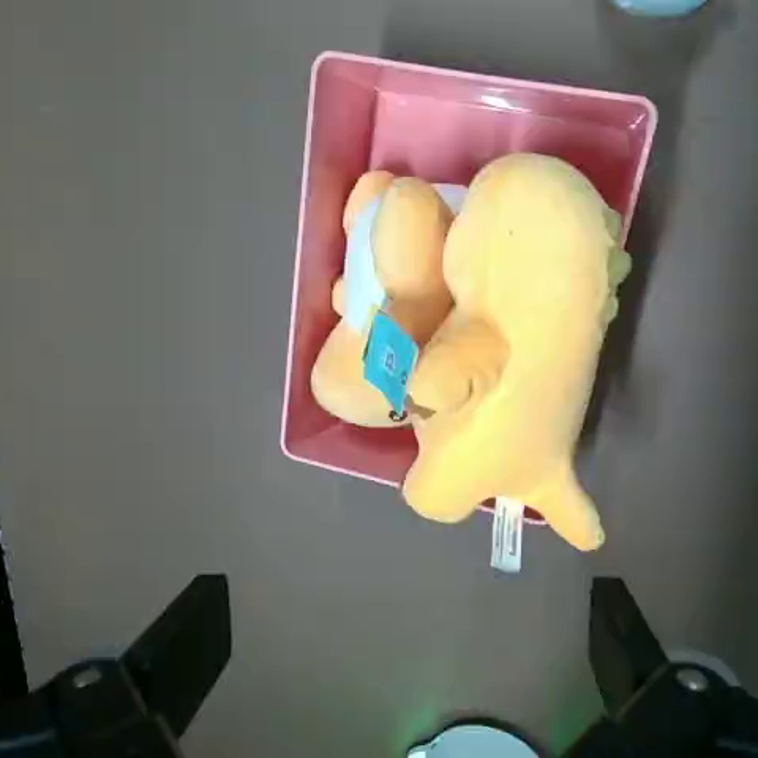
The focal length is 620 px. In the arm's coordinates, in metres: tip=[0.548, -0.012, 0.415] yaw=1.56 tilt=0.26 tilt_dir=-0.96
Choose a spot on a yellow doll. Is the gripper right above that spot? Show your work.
Yellow doll: pixel (536, 264)
Going straight down, the gripper lands at: (519, 367)
Offset right in the image ≈ 0.007 m
Offset up in the image ≈ 0.062 m
Image right, in the arm's axes = (cos(yaw), sin(yaw)) = (cos(1.56), sin(1.56)) = (0.011, 1.000)
Image up, in the arm's axes = (-sin(yaw), cos(yaw)) = (-1.000, 0.011)
Move = offset right * image right + offset up * image up = 0.007 * (0.011, 1.000) + 0.062 * (-1.000, 0.011) = (-0.062, 0.008) m
New position = tip + move = (0.548, -0.012) + (-0.062, 0.008) = (0.486, -0.004) m
Length of the move = sqrt((-0.062)^2 + 0.008^2) = 0.063 m
Lined up (within 0.02 m)? 0.063 >= 0.02, so no
